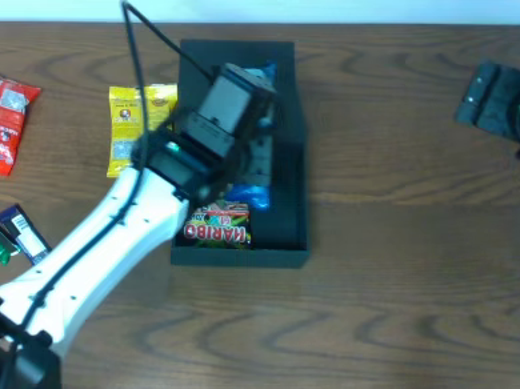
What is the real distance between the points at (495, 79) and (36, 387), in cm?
53.6
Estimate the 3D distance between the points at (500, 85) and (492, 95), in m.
0.011
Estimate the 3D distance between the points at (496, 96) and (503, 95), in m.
0.006
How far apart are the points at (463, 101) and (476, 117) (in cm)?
3.1
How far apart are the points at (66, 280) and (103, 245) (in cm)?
4.2
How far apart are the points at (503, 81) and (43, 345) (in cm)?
52.2
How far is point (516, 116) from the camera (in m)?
0.594
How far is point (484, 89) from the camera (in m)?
0.646
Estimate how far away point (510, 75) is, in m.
0.619
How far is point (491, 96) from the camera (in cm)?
62.8
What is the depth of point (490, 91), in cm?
62.7
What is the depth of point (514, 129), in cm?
61.0
